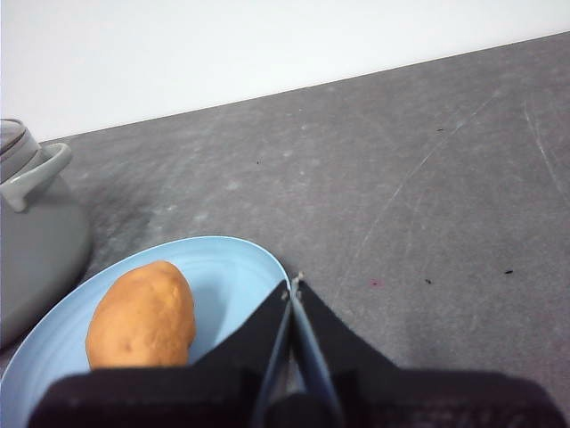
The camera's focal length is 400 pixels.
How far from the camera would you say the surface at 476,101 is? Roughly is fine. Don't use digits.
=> Fifty centimetres
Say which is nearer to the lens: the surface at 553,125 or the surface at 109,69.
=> The surface at 553,125
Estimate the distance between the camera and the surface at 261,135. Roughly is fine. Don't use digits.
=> Fifty-eight centimetres
